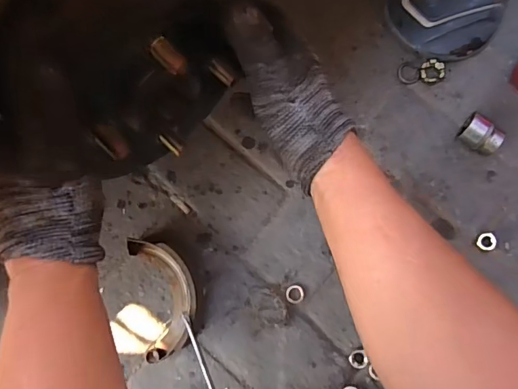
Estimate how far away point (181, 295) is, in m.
0.527
